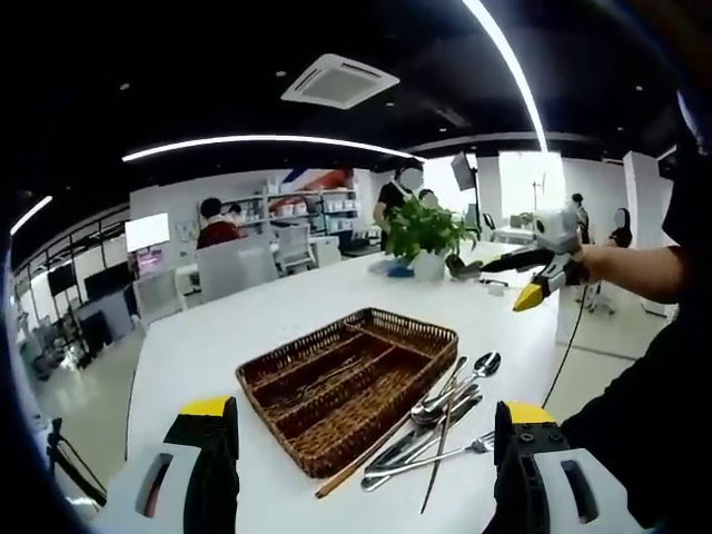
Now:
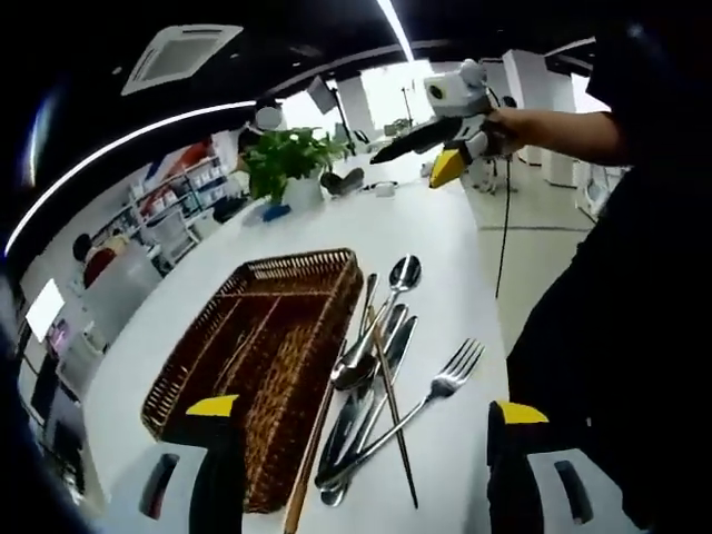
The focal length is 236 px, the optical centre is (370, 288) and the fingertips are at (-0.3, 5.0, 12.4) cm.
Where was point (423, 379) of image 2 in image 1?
[469, 436]
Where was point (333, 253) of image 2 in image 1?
[442, 330]
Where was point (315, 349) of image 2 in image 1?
[409, 389]
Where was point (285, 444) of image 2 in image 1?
[357, 439]
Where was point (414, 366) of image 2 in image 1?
[467, 427]
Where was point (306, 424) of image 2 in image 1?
[378, 433]
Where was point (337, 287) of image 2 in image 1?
[439, 356]
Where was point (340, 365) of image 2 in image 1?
[421, 406]
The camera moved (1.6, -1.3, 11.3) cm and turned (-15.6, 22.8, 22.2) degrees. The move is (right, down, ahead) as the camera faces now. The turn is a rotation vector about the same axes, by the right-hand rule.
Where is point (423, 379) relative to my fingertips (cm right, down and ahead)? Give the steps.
In image 1: (469, 436)
Lens distortion: too large to triangulate
Depth: about 21.5 cm
Right of the camera: about 5.2 cm
Down from the camera: about 8.9 cm
From the fingertips = (right, down, depth) - fingertips = (5.2, 8.9, 21.5) - (-0.3, 5.0, 12.4) = (5.5, 3.9, 9.1) cm
Between the fingers? no
